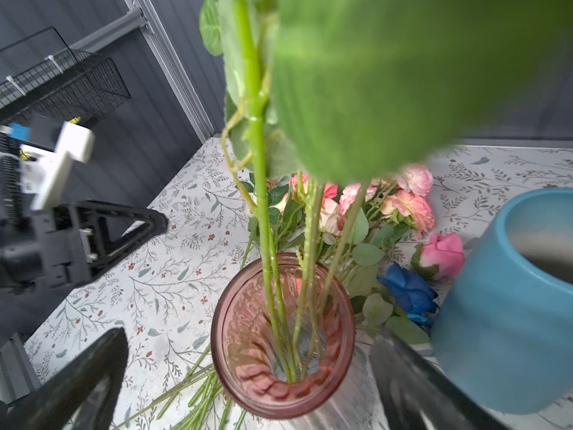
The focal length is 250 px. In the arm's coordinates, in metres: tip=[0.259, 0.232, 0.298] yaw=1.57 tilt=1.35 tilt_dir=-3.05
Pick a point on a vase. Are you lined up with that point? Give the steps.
Vase: at (312, 400)
Going straight down, the gripper lands at: (301, 402)
Error right in the picture ≈ 0.006 m
Error up in the picture ≈ 0.000 m
Picture right, in the arm's axes = (cos(yaw), sin(yaw)) = (cos(1.57), sin(1.57)) = (0.001, 1.000)
Picture up, in the arm's axes = (-sin(yaw), cos(yaw)) = (-1.000, 0.001)
Move = error right * picture right + error up * picture up = 0.006 * (0.001, 1.000) + 0.000 * (-1.000, 0.001) = (0.000, 0.006) m
Goal = tip + move = (0.259, 0.232) + (0.000, 0.006) = (0.259, 0.238) m
Length of the move = sqrt(0.000^2 + 0.006^2) = 0.006 m
Lined up (within 0.02 m)? 0.006 < 0.02, so yes
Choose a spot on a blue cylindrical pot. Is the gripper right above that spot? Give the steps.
Blue cylindrical pot: at (527, 332)
Going straight down, the gripper lands at: (301, 402)
Error right in the picture ≈ 0.139 m
Error up in the picture ≈ 0.033 m
Picture right, in the arm's axes = (cos(yaw), sin(yaw)) = (cos(1.57), sin(1.57)) = (0.001, 1.000)
Picture up, in the arm's axes = (-sin(yaw), cos(yaw)) = (-1.000, 0.001)
Move = error right * picture right + error up * picture up = 0.139 * (0.001, 1.000) + 0.033 * (-1.000, 0.001) = (-0.033, 0.139) m
Goal = tip + move = (0.259, 0.232) + (-0.033, 0.139) = (0.226, 0.371) m
Length of the move = sqrt((-0.033)^2 + 0.139^2) = 0.143 m
Lined up (within 0.02 m)? 0.143 >= 0.02, so no
